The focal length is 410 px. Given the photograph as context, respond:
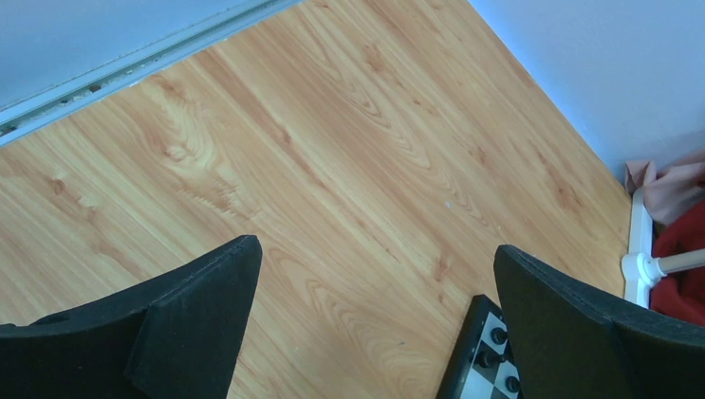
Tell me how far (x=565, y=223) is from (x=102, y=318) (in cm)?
60.6

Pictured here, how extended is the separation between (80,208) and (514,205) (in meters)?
0.466

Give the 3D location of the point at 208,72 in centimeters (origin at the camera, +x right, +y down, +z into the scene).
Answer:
(-13.2, -11.7, 38.5)

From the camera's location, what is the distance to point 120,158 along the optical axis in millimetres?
322

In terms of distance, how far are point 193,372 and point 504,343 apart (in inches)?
15.17

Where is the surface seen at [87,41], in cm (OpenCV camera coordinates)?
(-20.7, -12.4, 33.1)

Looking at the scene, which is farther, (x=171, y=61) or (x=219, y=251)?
(x=171, y=61)

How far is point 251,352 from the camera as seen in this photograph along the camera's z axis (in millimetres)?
315

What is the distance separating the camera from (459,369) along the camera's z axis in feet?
1.247

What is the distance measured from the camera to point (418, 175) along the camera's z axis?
0.465 m

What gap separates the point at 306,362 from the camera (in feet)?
1.089

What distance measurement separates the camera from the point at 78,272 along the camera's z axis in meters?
0.283

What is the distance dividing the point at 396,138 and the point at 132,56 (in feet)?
0.888

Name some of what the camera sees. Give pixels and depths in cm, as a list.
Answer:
- board (485, 386): 38.4 cm

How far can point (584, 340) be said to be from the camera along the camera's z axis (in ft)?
0.266

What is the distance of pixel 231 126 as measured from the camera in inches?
14.79

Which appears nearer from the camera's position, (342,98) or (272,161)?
(272,161)

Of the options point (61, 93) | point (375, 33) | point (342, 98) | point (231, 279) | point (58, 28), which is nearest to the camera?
point (231, 279)
